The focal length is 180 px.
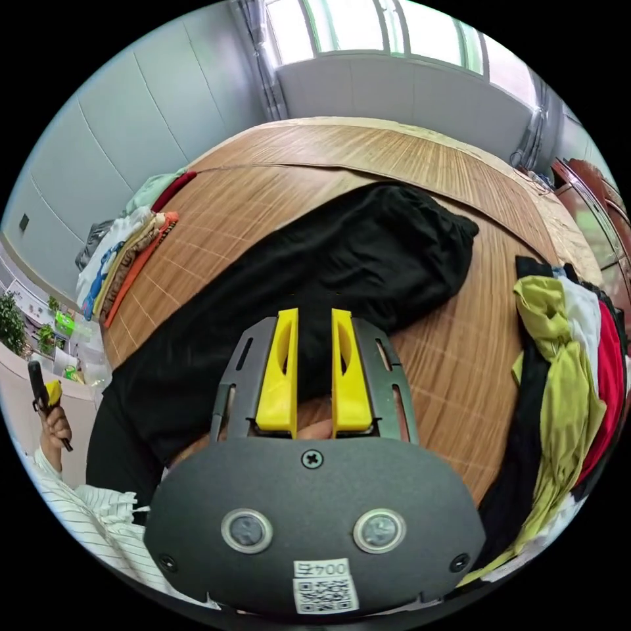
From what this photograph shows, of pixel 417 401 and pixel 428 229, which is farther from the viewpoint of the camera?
pixel 428 229

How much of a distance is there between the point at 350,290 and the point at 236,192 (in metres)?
0.480

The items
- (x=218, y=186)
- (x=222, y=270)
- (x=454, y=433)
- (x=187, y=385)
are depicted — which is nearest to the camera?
(x=454, y=433)

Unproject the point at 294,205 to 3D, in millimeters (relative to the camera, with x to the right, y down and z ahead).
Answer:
(-51, -262, 371)

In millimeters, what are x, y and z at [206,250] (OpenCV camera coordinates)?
(-254, -161, 360)

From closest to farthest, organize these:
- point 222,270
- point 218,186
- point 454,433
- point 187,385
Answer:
1. point 454,433
2. point 187,385
3. point 222,270
4. point 218,186

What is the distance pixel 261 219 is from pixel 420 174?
0.465 metres

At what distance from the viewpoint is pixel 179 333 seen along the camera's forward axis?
0.904 ft

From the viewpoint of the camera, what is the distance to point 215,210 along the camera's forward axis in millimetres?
425

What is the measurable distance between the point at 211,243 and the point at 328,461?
0.463m

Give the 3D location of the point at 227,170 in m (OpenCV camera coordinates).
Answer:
(-0.368, -0.609, 0.546)

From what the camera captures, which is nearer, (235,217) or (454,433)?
(454,433)

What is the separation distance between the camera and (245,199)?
41.6cm

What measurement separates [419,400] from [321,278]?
8.77 inches

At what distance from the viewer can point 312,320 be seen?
250mm

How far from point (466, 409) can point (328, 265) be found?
0.974 ft

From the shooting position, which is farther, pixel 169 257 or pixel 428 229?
pixel 169 257

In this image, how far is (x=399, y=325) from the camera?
0.243 metres

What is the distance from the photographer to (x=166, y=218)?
43.1 centimetres

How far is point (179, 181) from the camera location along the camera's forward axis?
1.865 feet

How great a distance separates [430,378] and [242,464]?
0.805ft

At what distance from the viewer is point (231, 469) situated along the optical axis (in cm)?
3.9

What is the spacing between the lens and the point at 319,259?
11.22 inches
